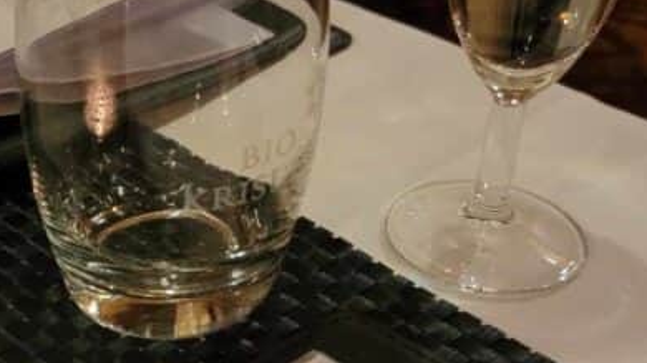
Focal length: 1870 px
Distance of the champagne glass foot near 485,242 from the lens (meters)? 0.477 meters
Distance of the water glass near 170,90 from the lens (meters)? 0.469 meters
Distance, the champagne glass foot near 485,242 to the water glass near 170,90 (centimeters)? 9.0 centimeters
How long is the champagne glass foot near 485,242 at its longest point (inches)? 2.0 inches
